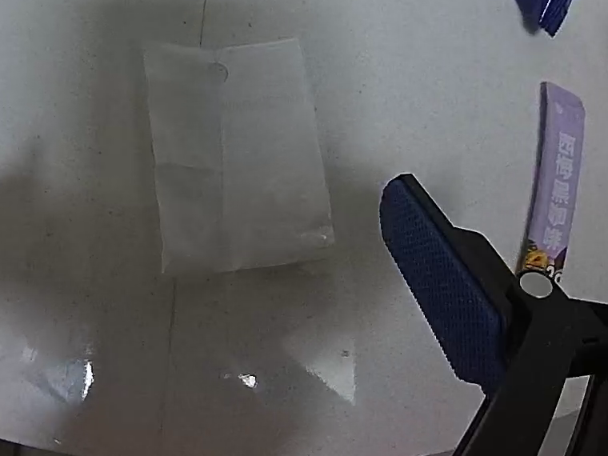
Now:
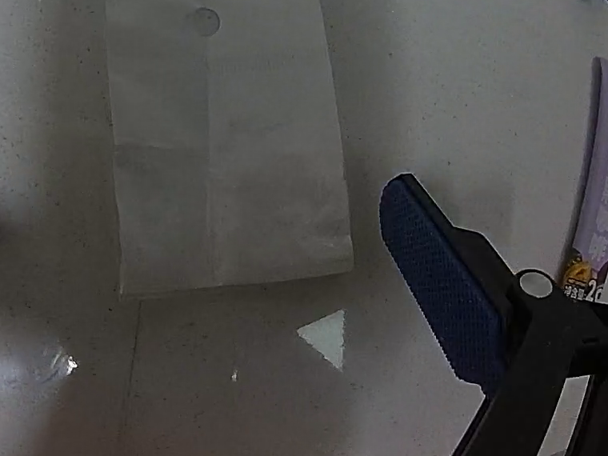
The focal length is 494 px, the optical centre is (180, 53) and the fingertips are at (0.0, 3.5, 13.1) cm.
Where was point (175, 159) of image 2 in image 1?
[199, 175]
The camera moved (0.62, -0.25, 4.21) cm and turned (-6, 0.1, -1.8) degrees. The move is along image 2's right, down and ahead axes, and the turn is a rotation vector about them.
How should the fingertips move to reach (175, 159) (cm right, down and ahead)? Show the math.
In image 1: (199, 175)
Lens distortion: small
With the camera's turn undone = (199, 175) rotated by (6, -0.1, 1.8) degrees = (195, 122)
Shift in y = 122 − 159 = -37 px
Pixels from centre = 122 − 53 = 69 px
Depth = (focal length × move down − pixels from centre × move ahead) / shift = (494 × (-0.25) − 69 × 4.21) / (-37) = (-123.5 − 290.49) / (-37) = -413.99 / (-37) = 11.2 cm
Right of the camera = (x − centre x) × depth / focal length = (175 − 180) × 11.2 / 494 = -0.1 cm
Down from the camera = (y − centre y) × depth / focal length = (159 − 53) × 11.2 / 494 = 2.4 cm
From the fingertips = (right, down, depth) − fingertips = (-0.1, 2.4, 11.2) − (0.0, 3.5, 13.1) = (-0.1, -1.1, -1.9) cm
Between the fingers? maybe
